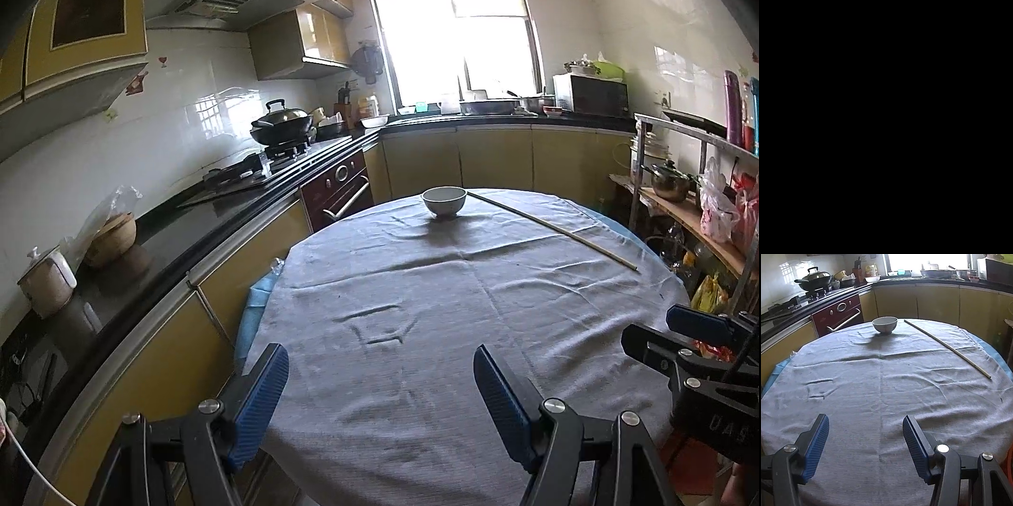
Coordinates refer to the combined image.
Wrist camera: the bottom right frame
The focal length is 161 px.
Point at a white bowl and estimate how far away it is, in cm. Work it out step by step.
Location: (884, 324)
Opposite edges: (872, 325), (896, 325)
Size in the image = 896 - 872 = 24 px
Real size ≈ 10.1 cm
Distance = focal length * real size / size in the image = 161 * 10.1 / 24 = 67.8 cm
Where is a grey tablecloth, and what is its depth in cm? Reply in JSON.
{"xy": [887, 389], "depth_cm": 40.7}
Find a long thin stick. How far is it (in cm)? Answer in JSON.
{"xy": [948, 346], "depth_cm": 51.4}
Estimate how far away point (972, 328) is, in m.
1.263
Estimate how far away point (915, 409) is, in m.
0.336
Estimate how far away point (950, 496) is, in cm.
4.5
